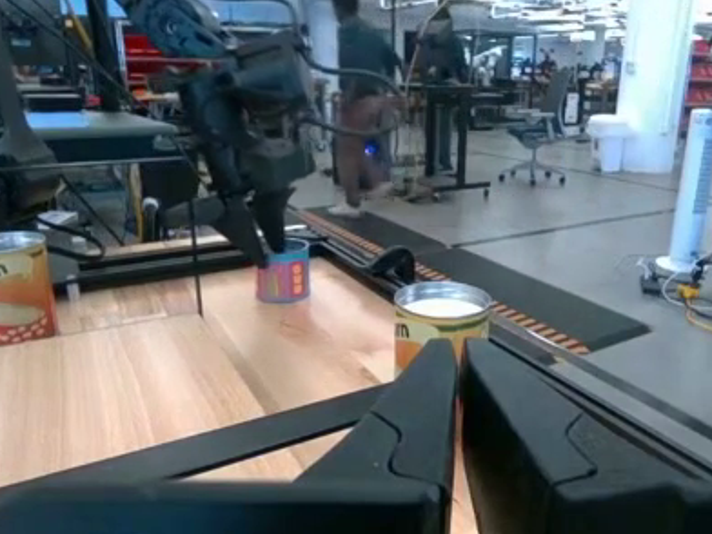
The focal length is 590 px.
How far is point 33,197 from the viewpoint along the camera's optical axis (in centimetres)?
65.4

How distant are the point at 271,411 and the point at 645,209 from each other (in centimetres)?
477.5

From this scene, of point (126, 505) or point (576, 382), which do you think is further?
point (576, 382)

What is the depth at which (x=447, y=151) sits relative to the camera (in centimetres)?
526.9

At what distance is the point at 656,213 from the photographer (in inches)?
176.88

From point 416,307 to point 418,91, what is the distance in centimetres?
483.4

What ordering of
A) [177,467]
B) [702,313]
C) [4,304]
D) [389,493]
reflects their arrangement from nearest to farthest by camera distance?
1. [389,493]
2. [177,467]
3. [4,304]
4. [702,313]

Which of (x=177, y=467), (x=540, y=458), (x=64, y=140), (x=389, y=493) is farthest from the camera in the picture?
(x=64, y=140)

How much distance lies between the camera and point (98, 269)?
743mm

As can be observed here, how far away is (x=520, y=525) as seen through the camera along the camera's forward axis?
0.230ft

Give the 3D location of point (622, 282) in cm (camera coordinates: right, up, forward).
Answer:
(150.9, -8.8, 324.2)

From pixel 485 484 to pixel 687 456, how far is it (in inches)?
13.77

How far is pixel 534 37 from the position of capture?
522.5 centimetres

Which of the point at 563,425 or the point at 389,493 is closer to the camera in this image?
the point at 389,493

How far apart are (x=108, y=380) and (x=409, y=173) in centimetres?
497.5

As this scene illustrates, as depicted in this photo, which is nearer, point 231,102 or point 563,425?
point 563,425

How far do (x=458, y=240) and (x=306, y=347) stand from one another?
3.55m

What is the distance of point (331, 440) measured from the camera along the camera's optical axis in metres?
0.40

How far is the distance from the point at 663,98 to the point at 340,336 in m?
4.86

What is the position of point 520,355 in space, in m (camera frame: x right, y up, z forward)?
(0.140, -0.075, 0.495)

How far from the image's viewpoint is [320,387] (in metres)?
0.48

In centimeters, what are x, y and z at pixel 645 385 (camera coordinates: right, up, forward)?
(112.9, -46.3, 222.0)

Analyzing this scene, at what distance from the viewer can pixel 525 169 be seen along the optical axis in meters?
5.70
